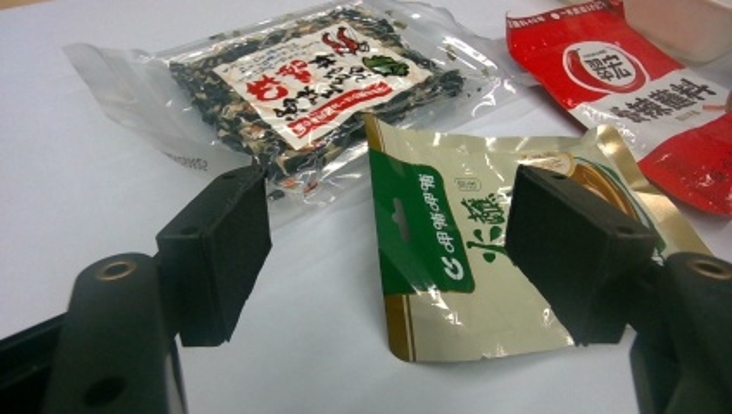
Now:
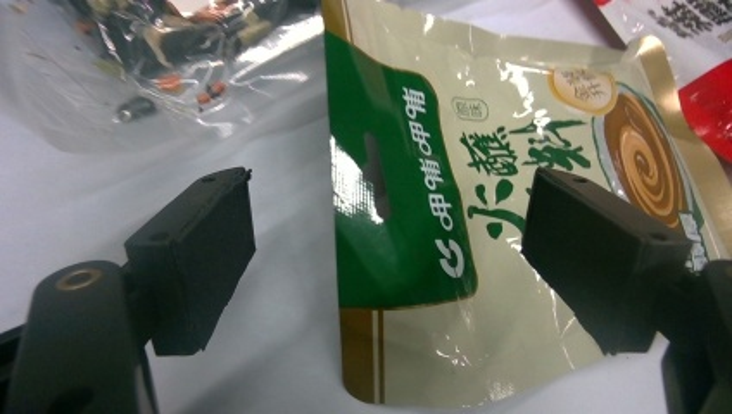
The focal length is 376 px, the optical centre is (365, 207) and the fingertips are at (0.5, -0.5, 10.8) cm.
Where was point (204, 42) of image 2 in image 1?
[306, 161]
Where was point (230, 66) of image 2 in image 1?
[320, 172]
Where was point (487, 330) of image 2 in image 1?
[483, 313]
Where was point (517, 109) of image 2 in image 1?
[502, 182]
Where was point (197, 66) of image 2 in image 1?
[303, 174]
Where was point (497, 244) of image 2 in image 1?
[491, 266]
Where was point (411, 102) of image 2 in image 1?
[425, 182]
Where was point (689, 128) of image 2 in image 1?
[649, 183]
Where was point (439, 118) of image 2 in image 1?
[445, 190]
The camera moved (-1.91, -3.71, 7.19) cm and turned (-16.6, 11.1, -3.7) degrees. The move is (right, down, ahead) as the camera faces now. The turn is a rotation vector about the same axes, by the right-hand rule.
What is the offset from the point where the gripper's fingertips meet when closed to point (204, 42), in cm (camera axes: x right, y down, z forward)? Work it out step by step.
Match in image 1: (306, 161)
Lens distortion: small, but the point shifts too little to triangulate reliably
Depth ≈ 11.5 cm
Right of the camera = (x - centre x) · depth / focal length = (204 - 365) · 11.5 / 376 = -4.9 cm
Down from the camera = (y - centre y) · depth / focal length = (42 - 207) · 11.5 / 376 = -5.0 cm
From the fingertips = (right, down, depth) - fingertips = (-4.9, -5.0, 11.5) - (0.5, -0.5, 10.8) = (-5.4, -4.5, 0.7) cm
Between the fingers? no
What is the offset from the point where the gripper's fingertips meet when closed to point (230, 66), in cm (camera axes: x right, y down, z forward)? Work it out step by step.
Match in image 1: (320, 172)
Lens distortion: small
Corrected for the turn = (320, 172) rotated by (16.6, -11.1, 3.7) degrees = (243, 45)
Parallax in y = 45 - 66 = -21 px
Pixels from centre = 45 - 207 = -162 px
Depth = (focal length · move down - pixels from centre · move ahead) / parallax = (376 · (-3.71) - (-162) · 7.19) / (-21) = (-1394.96 - (-1164.78)) / (-21) = -230.18 / (-21) = 11.0 cm
Right of the camera = (x - centre x) · depth / focal length = (230 - 365) · 11.0 / 376 = -3.9 cm
Down from the camera = (y - centre y) · depth / focal length = (66 - 207) · 11.0 / 376 = -4.1 cm
From the fingertips = (right, down, depth) - fingertips = (-3.9, -4.1, 11.0) - (0.5, -0.5, 10.8) = (-4.4, -3.6, 0.2) cm
Between the fingers? no
